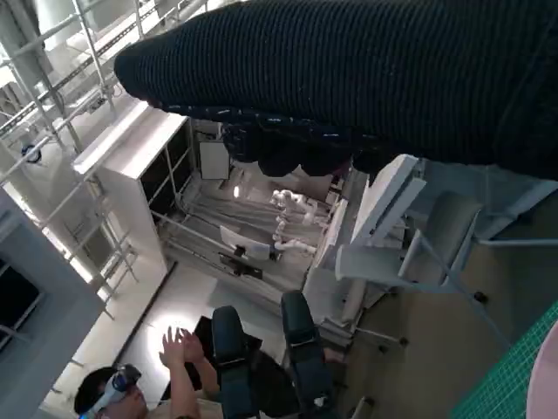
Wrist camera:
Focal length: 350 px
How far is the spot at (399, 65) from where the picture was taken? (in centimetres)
11 cm
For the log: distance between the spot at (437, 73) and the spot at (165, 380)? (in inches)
180 in
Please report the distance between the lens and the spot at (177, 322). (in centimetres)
438 cm
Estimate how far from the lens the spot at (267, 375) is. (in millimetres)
2676 mm
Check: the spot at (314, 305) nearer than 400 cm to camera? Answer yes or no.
Yes
